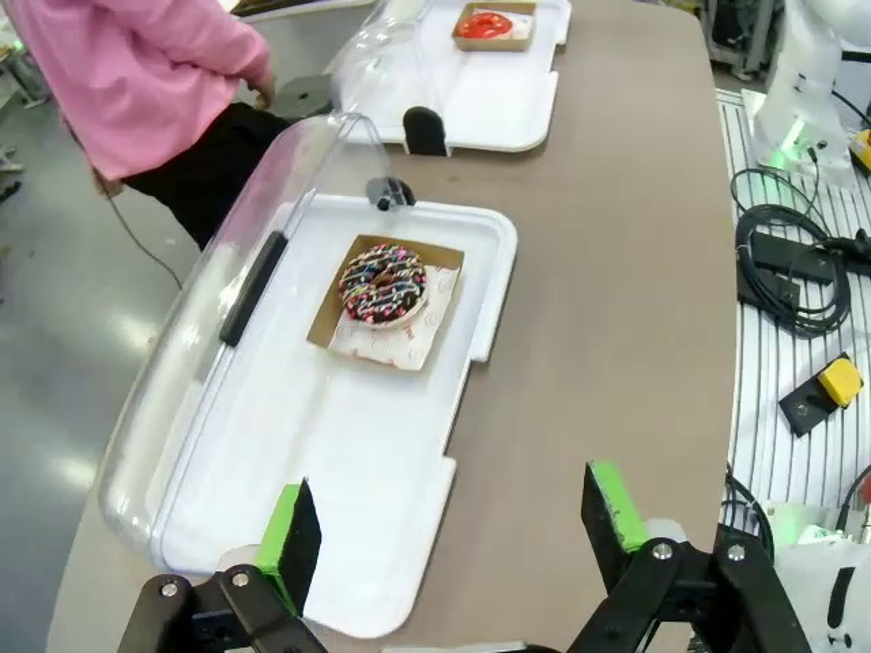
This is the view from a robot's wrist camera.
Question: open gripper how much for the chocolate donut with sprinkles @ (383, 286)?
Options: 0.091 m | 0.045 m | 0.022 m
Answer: 0.091 m

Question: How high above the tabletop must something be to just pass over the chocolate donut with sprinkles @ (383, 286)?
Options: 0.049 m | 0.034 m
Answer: 0.049 m

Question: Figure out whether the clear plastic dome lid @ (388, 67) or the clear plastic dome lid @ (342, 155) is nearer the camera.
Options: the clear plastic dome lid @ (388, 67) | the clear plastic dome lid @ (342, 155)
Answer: the clear plastic dome lid @ (342, 155)

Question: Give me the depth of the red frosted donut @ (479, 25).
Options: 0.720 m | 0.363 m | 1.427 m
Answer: 0.720 m

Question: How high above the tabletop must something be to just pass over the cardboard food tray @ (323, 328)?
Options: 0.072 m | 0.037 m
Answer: 0.037 m

